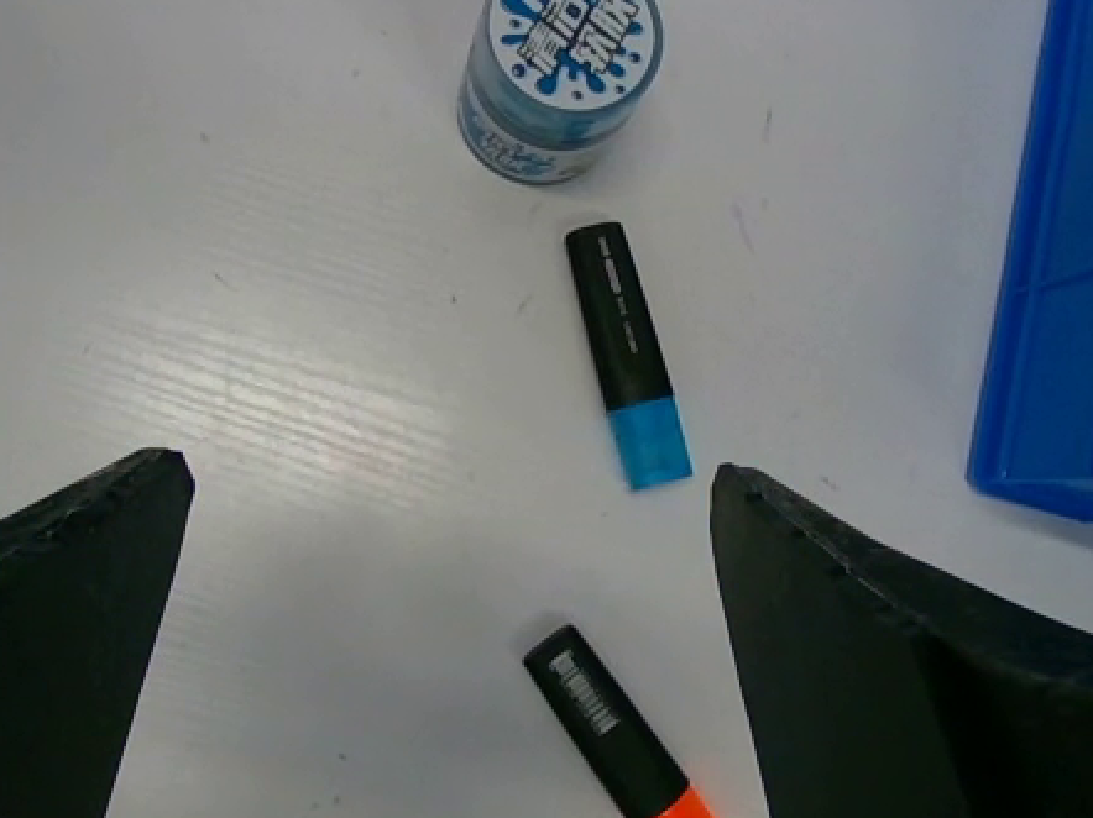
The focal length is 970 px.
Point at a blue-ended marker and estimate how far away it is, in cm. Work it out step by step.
Position in the image: (639, 396)
Opposite edges: (593, 225), (662, 483)
Apparent size = sqrt((662 - 593)^2 + (483 - 225)^2) = 267 px
True size ≈ 10.4 cm
Depth = focal length * true size / apparent size = 970 * 10.4 / 267 = 37.8 cm
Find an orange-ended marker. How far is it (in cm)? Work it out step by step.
Position in the image: (607, 725)
Opposite edges: (602, 780), (658, 740)
Apparent size = sqrt((658 - 602)^2 + (780 - 740)^2) = 69 px
True size ≈ 2.5 cm
Depth = focal length * true size / apparent size = 970 * 2.5 / 69 = 35.1 cm
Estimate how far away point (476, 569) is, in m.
0.37
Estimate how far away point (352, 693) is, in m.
0.36
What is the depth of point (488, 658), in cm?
36.4
